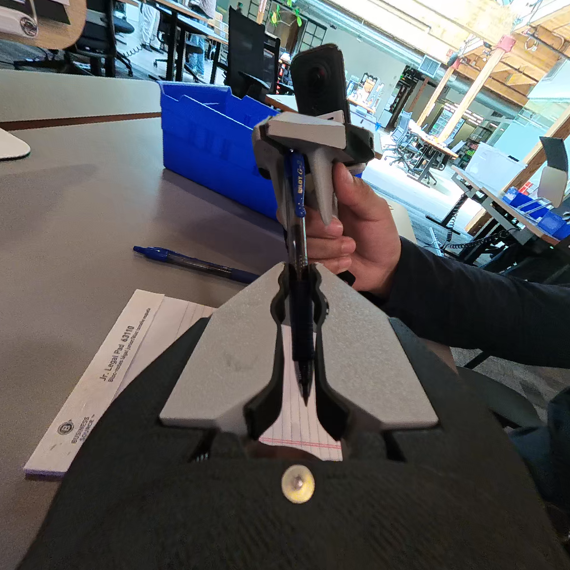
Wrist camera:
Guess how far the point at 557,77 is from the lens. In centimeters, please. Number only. 473.7
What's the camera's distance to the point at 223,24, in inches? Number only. 164.3
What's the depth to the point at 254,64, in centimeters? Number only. 224.7
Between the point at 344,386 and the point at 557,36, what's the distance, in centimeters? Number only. 779.5
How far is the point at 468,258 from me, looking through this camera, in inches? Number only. 113.8
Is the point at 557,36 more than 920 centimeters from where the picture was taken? no
